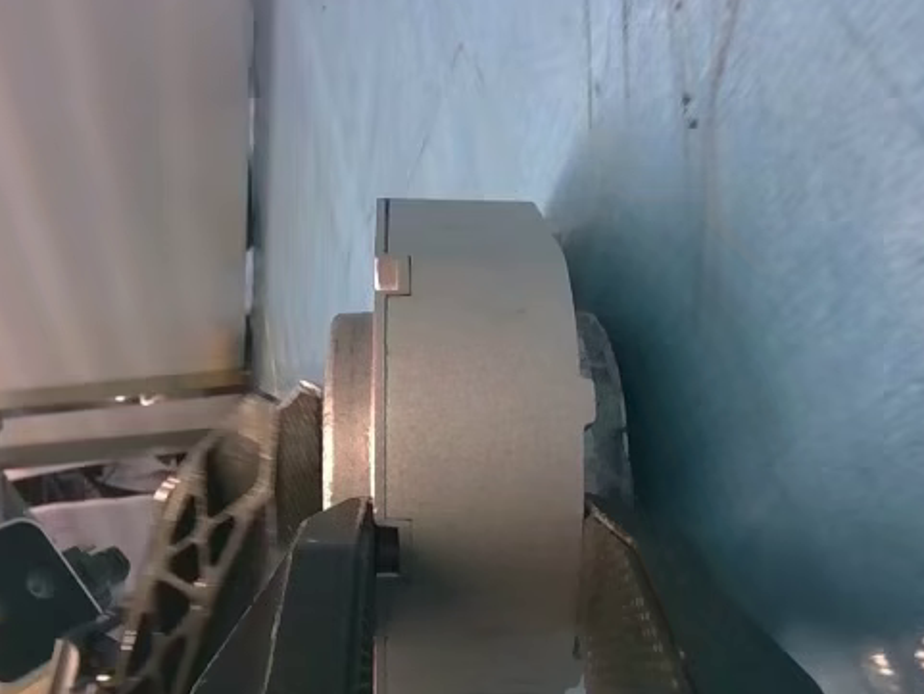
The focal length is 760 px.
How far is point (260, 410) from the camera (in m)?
0.132
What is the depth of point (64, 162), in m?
0.735
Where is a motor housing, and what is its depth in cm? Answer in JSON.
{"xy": [473, 479], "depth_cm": 8.8}
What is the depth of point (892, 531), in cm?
8.3
